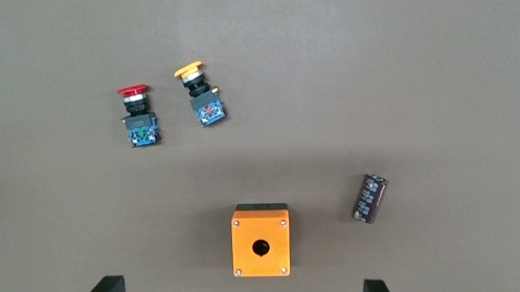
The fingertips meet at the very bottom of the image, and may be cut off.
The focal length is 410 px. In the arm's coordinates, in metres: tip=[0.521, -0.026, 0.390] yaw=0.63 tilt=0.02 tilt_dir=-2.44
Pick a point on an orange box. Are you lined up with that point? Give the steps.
Orange box: at (262, 224)
Where the gripper would land: (268, 151)
Error right in the image ≈ -0.008 m
Error up in the image ≈ -0.084 m
Image right, in the arm's axes = (cos(yaw), sin(yaw)) = (cos(0.63), sin(0.63)) = (0.808, 0.589)
Image up, in the arm's axes = (-sin(yaw), cos(yaw)) = (-0.589, 0.808)
Move = error right × image right + error up × image up = -0.008 × (0.808, 0.589) + (-0.084) × (-0.589, 0.808) = (0.043, -0.073) m
Target = tip + move = (0.521, -0.026) + (0.043, -0.073) = (0.564, -0.099) m
Length of the move = √(0.043² + (-0.073)²) = 0.085 m
Lined up (within 0.02 m)? 0.085 ≥ 0.02, so no
